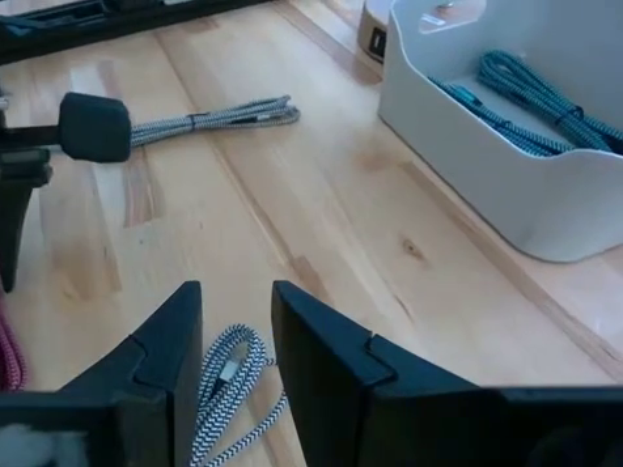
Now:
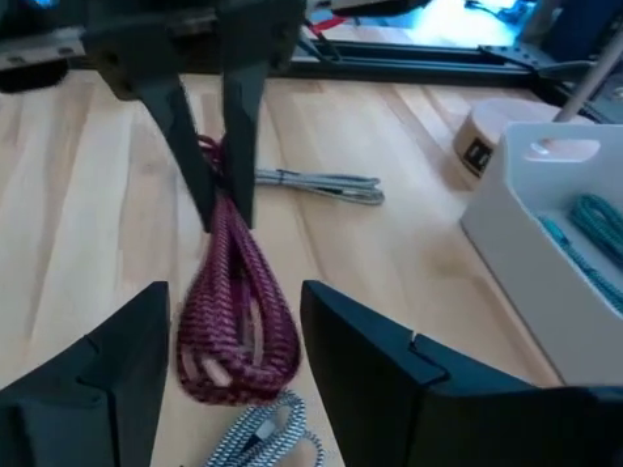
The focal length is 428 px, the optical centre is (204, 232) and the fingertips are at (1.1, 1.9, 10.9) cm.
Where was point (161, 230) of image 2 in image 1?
[84, 205]
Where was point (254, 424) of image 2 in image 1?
[218, 364]
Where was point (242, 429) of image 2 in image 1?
[208, 372]
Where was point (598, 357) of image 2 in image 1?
[524, 203]
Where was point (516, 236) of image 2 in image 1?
[427, 110]
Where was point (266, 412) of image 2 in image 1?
[227, 350]
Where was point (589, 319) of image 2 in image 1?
[507, 169]
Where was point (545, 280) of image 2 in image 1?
[462, 144]
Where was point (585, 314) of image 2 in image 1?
[503, 165]
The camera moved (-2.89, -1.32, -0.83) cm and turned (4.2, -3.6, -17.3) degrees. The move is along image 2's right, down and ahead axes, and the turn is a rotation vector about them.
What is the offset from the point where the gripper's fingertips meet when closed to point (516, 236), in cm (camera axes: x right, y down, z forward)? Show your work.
Same point in image 1: (427, 110)
Lens distortion: small, but the parallax is too slight for a reliable depth
Depth ≈ 28.3 cm
Right of the camera ≈ 20.9 cm
Down from the camera ≈ 0.2 cm
Offset = (right, down, depth) - fingertips = (20.9, 0.2, 28.3) - (1.1, 1.9, 10.9) = (19.8, -1.7, 17.4) cm
Between the fingers? no
